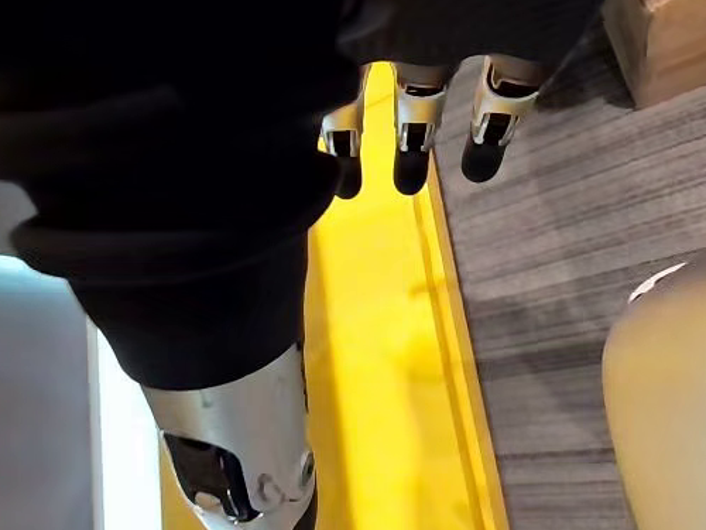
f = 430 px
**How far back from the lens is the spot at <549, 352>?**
567 millimetres

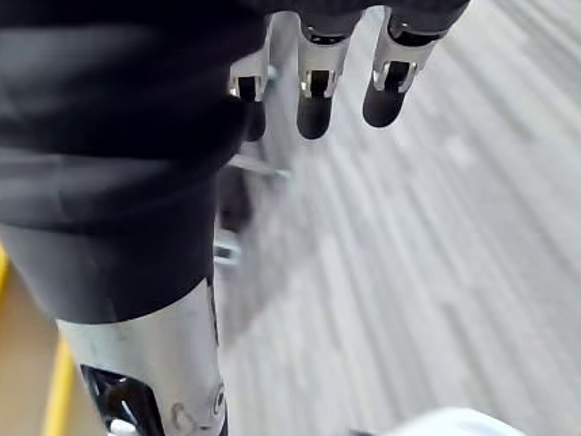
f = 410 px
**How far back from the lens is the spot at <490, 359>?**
757 millimetres

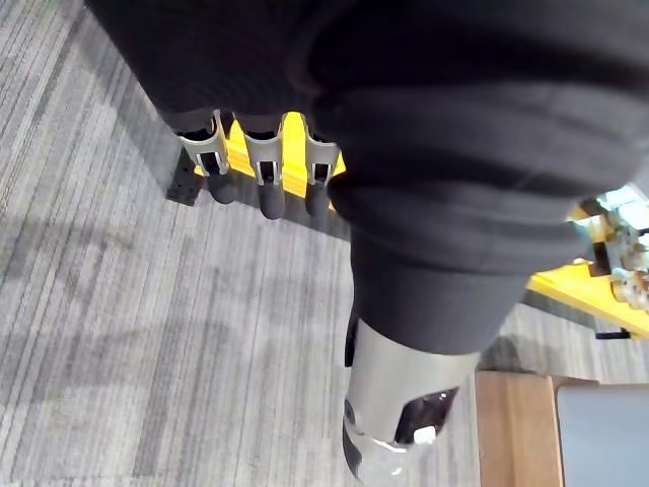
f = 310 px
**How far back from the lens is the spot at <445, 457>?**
771 millimetres

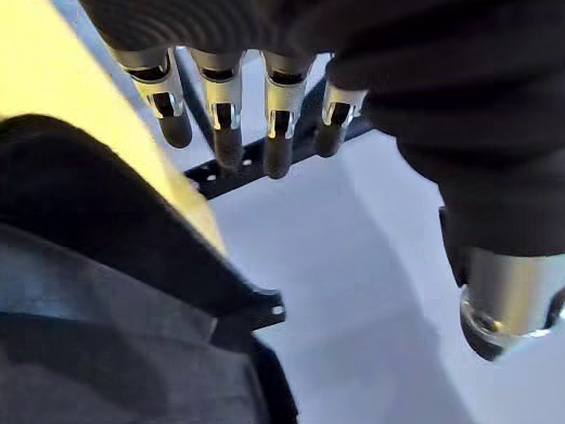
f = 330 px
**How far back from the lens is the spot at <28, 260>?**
127 millimetres

